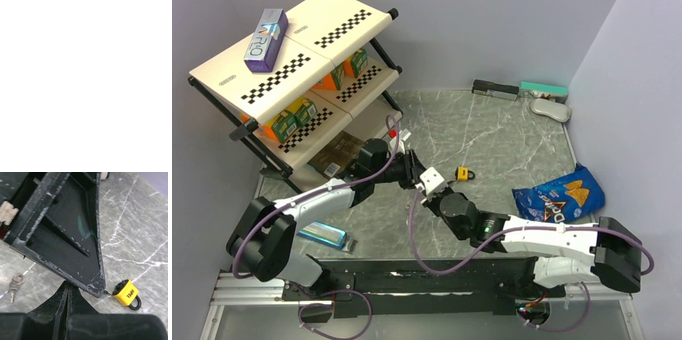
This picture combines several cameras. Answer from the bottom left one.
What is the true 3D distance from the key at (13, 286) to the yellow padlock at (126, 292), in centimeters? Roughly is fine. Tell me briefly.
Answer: The straight-line distance between the key at (13, 286) and the yellow padlock at (126, 292) is 22 cm.
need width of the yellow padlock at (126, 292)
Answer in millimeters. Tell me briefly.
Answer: The breadth of the yellow padlock at (126, 292) is about 47 mm.
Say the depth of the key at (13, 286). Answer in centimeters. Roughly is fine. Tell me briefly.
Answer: From where the picture was taken, the key at (13, 286) is about 30 cm away.
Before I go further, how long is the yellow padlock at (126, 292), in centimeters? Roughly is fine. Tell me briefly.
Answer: The true length of the yellow padlock at (126, 292), not its pixel size, is 7 cm.
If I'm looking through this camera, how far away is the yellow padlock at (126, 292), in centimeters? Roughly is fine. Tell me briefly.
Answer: In camera coordinates, the yellow padlock at (126, 292) has a depth of 34 cm.
